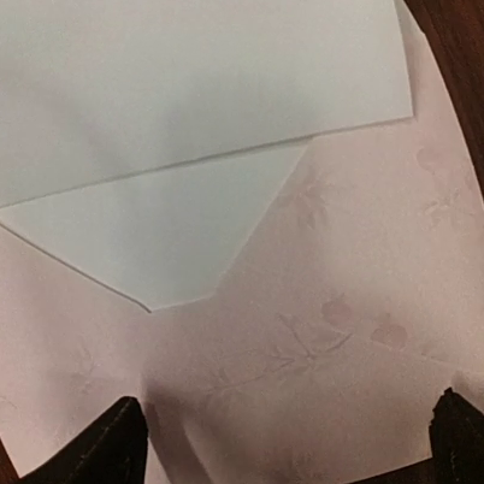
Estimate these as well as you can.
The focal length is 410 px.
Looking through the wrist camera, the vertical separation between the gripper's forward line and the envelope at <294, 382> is 0.008 m up.
